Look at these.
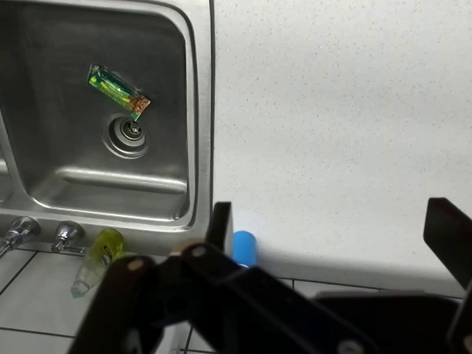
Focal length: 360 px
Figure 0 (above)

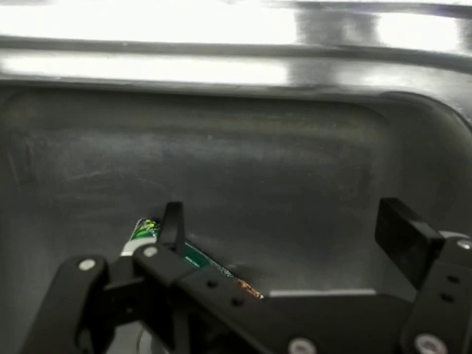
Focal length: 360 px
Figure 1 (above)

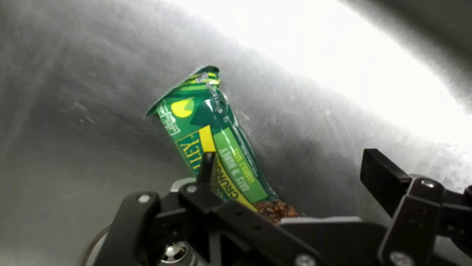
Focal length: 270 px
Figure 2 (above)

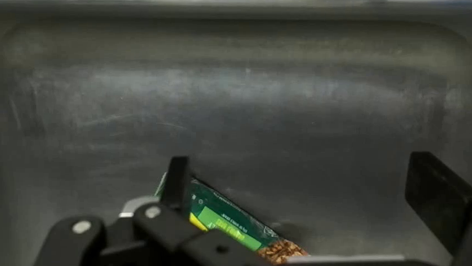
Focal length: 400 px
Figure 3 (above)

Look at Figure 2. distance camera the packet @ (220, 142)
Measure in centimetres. around 16.6 cm
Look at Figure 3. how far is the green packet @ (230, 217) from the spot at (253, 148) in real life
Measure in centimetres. around 5.8 cm
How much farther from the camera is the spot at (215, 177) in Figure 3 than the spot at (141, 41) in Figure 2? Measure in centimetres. 15.3 cm
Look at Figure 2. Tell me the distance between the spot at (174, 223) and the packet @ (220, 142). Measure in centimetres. around 6.8 cm
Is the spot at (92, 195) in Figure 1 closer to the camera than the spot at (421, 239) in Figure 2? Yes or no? no
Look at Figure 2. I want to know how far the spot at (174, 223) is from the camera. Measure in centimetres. around 10.6 cm
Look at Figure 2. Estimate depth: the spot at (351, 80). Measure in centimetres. around 18.8 cm
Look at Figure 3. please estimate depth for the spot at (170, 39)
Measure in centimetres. around 29.3 cm
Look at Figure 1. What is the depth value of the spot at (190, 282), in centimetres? around 9.2 cm
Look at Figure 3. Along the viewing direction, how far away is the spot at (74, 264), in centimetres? around 9.1 cm
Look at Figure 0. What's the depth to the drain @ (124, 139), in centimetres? around 87.6 cm
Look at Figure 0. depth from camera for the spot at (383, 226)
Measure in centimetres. around 72.8 cm
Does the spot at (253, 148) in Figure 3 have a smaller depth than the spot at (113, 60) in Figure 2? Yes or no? no
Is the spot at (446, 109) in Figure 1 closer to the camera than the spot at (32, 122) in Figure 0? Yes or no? yes
